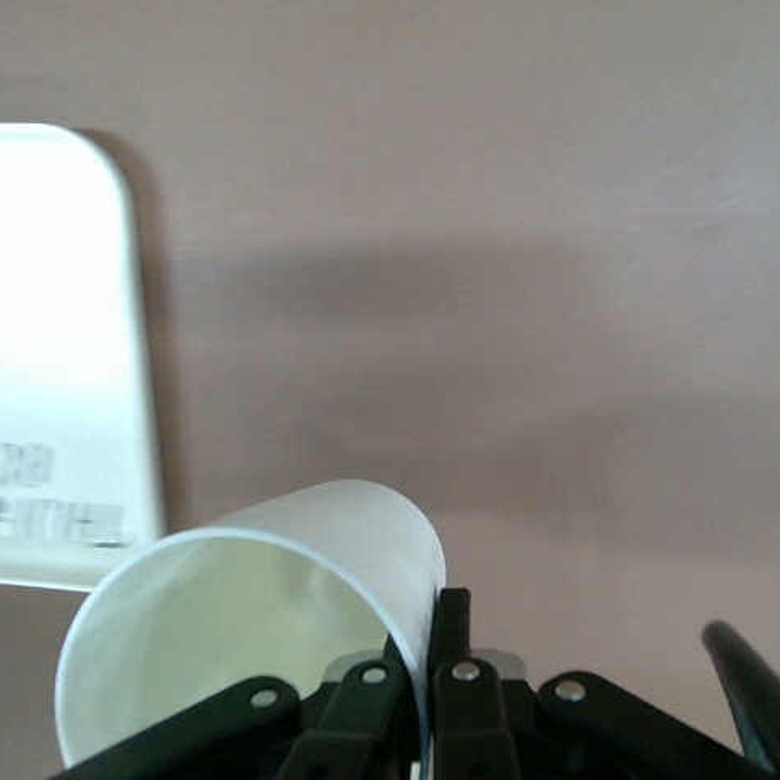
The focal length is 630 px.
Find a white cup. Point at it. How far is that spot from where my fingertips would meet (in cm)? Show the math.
Where the fingertips would meet: pixel (433, 621), depth ≈ 16.4 cm
White cup: pixel (299, 580), depth ≈ 19.9 cm
Ahead = object depth − fingertip depth = 19.9 − 16.4 = 3.5 cm
Right of the fingertips ≈ -4.5 cm
Down from the fingertips ≈ 0.0 cm
Straight-line distance = √(ahead² + right² + down²) = √(3.5² + (-4.5)² + 0.0²) = 5.7 cm
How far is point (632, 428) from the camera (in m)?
0.272
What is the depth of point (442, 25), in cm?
24.5
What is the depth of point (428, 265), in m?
0.267
